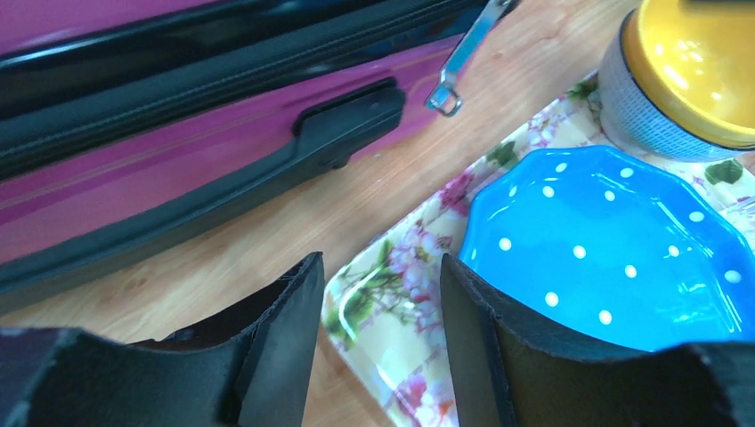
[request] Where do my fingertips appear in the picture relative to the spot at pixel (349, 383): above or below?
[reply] Above.
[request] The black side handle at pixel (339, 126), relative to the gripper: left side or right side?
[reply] Left.
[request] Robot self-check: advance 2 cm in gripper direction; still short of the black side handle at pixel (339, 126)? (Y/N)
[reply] Y.
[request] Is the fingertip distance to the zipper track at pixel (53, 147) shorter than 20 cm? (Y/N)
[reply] Y.
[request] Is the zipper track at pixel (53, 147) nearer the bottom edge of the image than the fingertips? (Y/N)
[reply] N.
